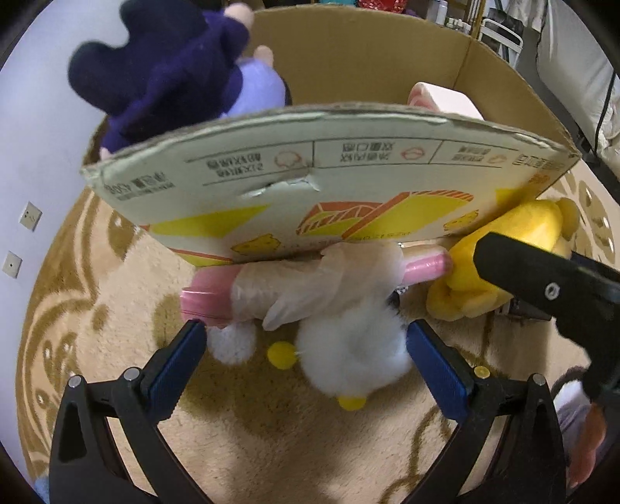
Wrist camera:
- Depth of the purple plush at [167, 74] from the viewer?
A. 3.7 centimeters
B. 5.7 centimeters
- A.
- What's the range from the camera to the cardboard box at [310, 182]?
A. 13.0 centimeters
B. 7.8 centimeters
- B.
- how far away is the white fluffy toy at [348, 348] from the camera in this shot
A. 60.7 centimeters
B. 9.8 centimeters
C. 18.0 centimeters
D. 33.0 centimeters
- B.
- Depth estimate for the surface at [407, 190], please.
A. 4.8 centimeters
B. 9.0 centimeters
- B.
- How much more distant than the surface at [286, 218] is the surface at [211, 253]?
A. 4.9 centimeters
B. 2.5 centimeters
C. 9.9 centimeters
D. 19.8 centimeters
- B.
- In this picture, how far from the camera is the surface at [390, 82]?
A. 69.5 centimeters
B. 8.1 centimeters
C. 33.9 centimeters
D. 16.5 centimeters
- D.
- Quick one: depth of the surface at [279, 153]?
A. 6.2 centimeters
B. 2.9 centimeters
C. 4.2 centimeters
- A.
